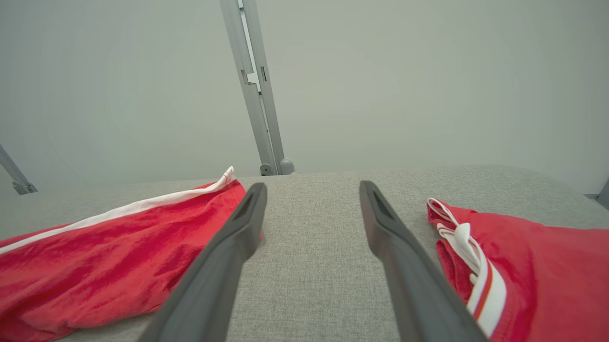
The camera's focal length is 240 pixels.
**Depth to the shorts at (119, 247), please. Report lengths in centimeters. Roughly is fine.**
22

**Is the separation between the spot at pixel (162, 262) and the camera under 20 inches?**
Yes

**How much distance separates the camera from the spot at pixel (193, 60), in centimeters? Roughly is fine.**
58

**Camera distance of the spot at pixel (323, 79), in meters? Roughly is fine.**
0.57

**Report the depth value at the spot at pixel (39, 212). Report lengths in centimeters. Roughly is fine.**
38

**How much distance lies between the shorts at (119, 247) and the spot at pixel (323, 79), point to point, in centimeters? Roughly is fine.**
51

